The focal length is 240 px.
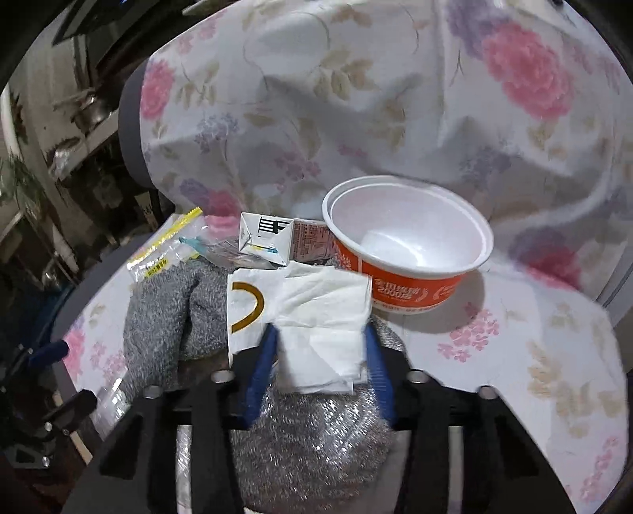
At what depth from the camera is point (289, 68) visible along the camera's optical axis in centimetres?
17.8

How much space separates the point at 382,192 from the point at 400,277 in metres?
0.117

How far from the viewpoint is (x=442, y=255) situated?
8.89 inches

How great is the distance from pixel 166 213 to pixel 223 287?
0.380m

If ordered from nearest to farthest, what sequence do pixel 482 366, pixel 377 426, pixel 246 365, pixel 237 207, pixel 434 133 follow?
pixel 246 365
pixel 377 426
pixel 482 366
pixel 434 133
pixel 237 207

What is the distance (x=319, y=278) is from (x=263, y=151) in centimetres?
18.8

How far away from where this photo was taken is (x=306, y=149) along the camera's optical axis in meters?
0.237

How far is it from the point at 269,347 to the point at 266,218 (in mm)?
135

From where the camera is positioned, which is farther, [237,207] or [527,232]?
[237,207]

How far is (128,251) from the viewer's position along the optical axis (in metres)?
0.360

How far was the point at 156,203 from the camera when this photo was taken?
1.320 feet

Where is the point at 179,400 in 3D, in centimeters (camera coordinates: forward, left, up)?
(6.6, 4.9, -4.6)

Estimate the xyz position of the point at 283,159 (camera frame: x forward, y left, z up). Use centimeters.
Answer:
(25.0, 3.9, 12.2)

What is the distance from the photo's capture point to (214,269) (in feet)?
0.598

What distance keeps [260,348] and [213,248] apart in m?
0.156

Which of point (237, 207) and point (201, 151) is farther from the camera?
point (237, 207)

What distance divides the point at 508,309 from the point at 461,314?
0.060 metres

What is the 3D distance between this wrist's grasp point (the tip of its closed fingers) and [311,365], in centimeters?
2.0

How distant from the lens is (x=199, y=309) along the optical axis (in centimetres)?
15.5

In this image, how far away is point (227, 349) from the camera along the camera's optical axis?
14.8 centimetres

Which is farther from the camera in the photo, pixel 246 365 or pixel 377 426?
pixel 377 426

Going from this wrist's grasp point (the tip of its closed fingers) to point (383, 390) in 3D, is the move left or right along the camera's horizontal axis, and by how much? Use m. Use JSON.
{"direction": "right", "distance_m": 0.022}

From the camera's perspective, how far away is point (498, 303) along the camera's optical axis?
198 millimetres

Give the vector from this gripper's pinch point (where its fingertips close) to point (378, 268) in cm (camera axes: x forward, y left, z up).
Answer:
(2.7, -3.8, 3.7)

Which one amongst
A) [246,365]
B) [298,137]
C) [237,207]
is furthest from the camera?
[237,207]

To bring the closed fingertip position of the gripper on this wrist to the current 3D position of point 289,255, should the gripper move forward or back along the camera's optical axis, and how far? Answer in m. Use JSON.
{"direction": "forward", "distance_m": 0.074}

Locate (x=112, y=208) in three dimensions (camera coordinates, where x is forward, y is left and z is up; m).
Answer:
(0.975, 1.160, 0.346)
